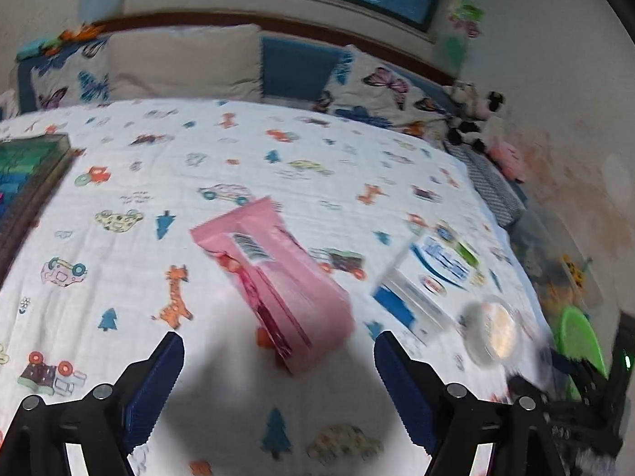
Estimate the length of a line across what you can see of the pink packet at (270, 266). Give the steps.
Physical size ≈ 12.4 cm
Opposite edges: (230, 212), (331, 349)
Apparent size = √((331 - 230)² + (349 - 212)²) = 170 px
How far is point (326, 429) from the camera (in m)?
0.15
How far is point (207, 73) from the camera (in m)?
0.80
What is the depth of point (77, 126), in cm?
31.2
